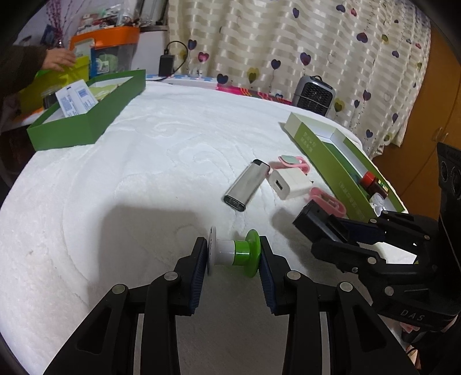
### What's the grasp width for the silver lighter?
0.8 inches

### How far from the camera would you say the white charger is?
6.8 inches

### The silver lighter or the spool: which one is farther away from the camera?
the silver lighter

